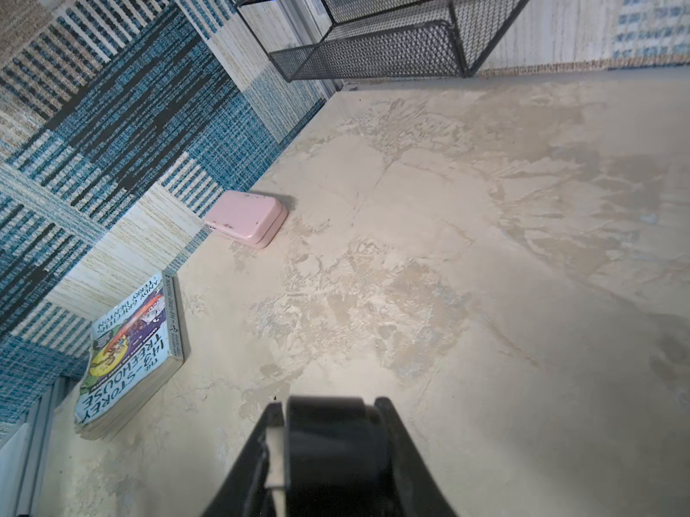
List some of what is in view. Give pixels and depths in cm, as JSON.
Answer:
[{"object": "book", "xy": [132, 353], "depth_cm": 36.4}, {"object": "pink case", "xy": [246, 218], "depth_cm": 39.1}]

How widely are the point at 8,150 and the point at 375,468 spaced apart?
58.1 cm

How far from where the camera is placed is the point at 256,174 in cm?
58.4

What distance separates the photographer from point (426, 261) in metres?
0.256

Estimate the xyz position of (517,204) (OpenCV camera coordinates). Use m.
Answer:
(0.138, -0.041, 0.243)

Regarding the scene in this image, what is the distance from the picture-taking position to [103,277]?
0.484 metres

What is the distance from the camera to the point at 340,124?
47.2cm

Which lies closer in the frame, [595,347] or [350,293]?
[595,347]

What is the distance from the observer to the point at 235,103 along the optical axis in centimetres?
51.5

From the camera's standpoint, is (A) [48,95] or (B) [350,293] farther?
(A) [48,95]

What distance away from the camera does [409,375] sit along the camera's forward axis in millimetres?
212

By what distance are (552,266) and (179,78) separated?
1.812 ft

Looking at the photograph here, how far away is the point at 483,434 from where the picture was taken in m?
0.175

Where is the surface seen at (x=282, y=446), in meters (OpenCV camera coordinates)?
(-0.016, 0.044, 0.071)

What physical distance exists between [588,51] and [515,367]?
30.4 cm

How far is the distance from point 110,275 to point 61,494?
29.8 centimetres

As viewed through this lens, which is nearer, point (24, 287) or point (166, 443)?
point (166, 443)

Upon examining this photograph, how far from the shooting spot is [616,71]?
0.275 meters
